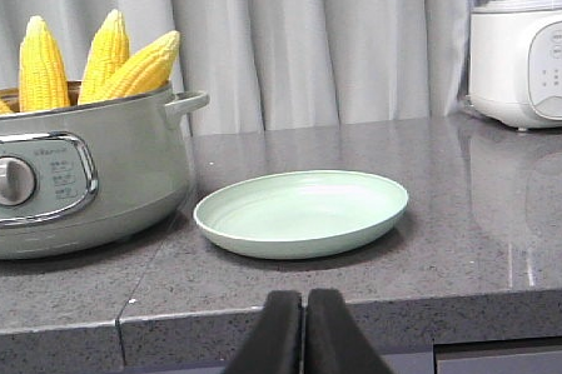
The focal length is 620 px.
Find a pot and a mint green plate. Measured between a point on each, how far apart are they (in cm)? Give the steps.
Pot: at (43, 181), depth ≈ 50.4 cm
Mint green plate: at (303, 210), depth ≈ 61.1 cm
Offset in the image plane ≈ 21.2 cm
Depth offset = 61.1 - 50.4 = 10.7 cm
Straight-line distance = √(offset in the image plane² + depth offset²) = √(21.2² + 10.7²) = 23.7 cm
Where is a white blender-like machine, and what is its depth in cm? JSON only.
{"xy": [552, 38], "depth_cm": 80.9}
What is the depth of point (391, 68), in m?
1.031
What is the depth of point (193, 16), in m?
1.011
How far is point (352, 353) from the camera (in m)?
0.091
